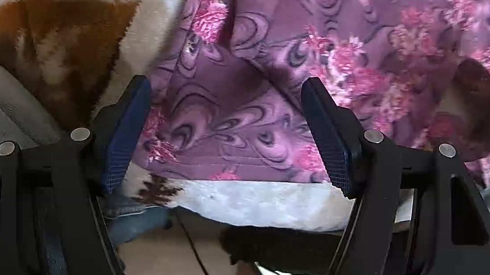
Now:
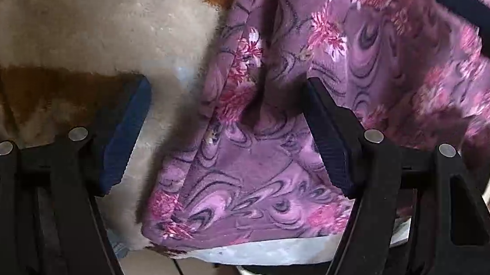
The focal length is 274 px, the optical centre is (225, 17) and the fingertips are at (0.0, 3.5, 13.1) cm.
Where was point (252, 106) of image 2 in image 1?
[227, 28]
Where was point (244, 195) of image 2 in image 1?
[224, 114]
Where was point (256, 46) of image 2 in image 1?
out of view
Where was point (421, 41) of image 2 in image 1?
out of view
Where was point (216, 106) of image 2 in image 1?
[192, 20]
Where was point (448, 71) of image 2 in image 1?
[431, 18]
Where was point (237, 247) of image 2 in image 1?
[226, 189]
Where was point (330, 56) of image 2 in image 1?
out of view
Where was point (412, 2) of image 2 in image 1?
out of view
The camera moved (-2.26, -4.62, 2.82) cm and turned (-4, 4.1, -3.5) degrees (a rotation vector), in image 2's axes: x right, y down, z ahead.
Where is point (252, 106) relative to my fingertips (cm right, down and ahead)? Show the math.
In image 1: (227, 28)
Lens distortion: small
Corrected for the turn = (227, 28) rotated by (4, -4.1, 3.5) degrees = (207, 8)
Disparity in y = 8 - 106 = -98 px
Pixels from centre = 8 - 17 = -9 px
Depth = (focal length · move down - pixels from centre · move ahead) / disparity = (274 · (-4.62) - (-9) · 2.82) / (-98) = (-1265.88 - (-25.38)) / (-98) = -1240.5 / (-98) = 12.7 cm
Right of the camera ≈ 1.3 cm
Down from the camera ≈ 4.3 cm
From the fingertips = (right, down, depth) - fingertips = (1.3, 4.3, 12.7) - (0.0, 3.5, 13.1) = (1.3, 0.8, -0.4) cm
If I closed now, would that point be between the fingertips? yes
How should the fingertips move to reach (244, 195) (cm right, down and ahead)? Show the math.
In image 1: (224, 114)
Lens distortion: too large to triangulate
Depth by eye ≈ 11.5 cm
Right of the camera ≈ 1.0 cm
Down from the camera ≈ 8.8 cm
From the fingertips = (right, down, depth) - fingertips = (1.0, 8.8, 11.5) - (0.0, 3.5, 13.1) = (1.0, 5.3, -1.6) cm
If I closed now, would that point be between the fingertips? no
